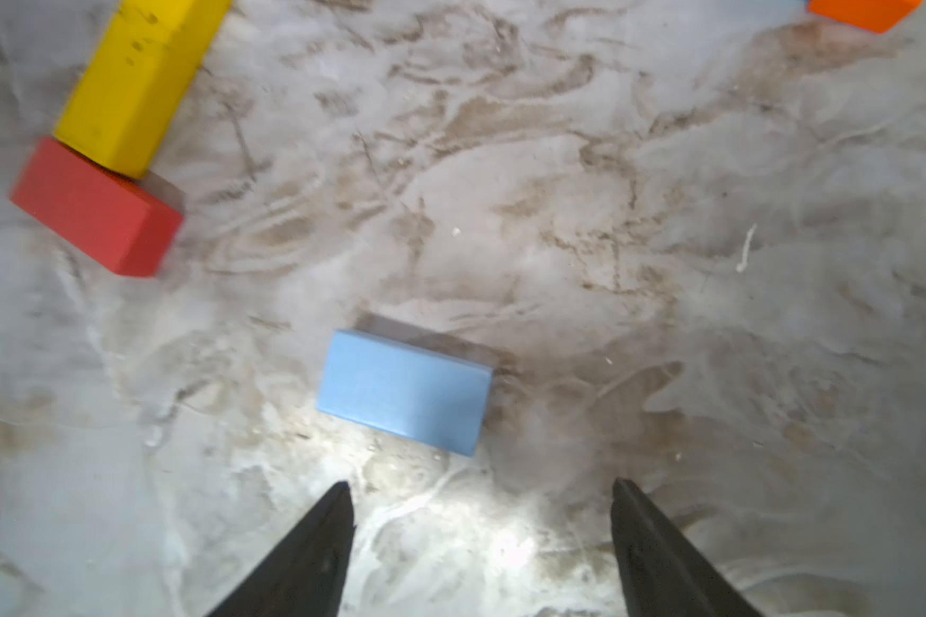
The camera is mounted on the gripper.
If the hand keeps moving straight where it points, how far until the fingertips are level with the short blue block at column 415, row 393? In millimeters, please. Around 37 millimetres
If the hand keeps moving straight where it points, how far until the fingertips are level with the short red block at column 97, row 209? In millimeters, please. Around 77 millimetres
If the hand keeps moving straight where it points, how far until the fingertips are level with the long yellow block at column 165, row 24? In millimeters, please. Around 112 millimetres
If the hand keeps moving straight where it points, how far until the fingertips are level with the orange block at column 867, row 4? In millimeters, please. Around 94 millimetres
How far do I need to slide sideways to line up with the short red block at column 97, row 209? In millimeters, please. 155 millimetres left
If the end effector should aim straight at the long yellow block at column 165, row 24, what in-plane move is needed? In millimeters, please. 132 millimetres left, then 116 millimetres up
Could you tell me how far to the left or right the short blue block at column 415, row 393 is from the fingers? In millimeters, please. 25 millimetres left
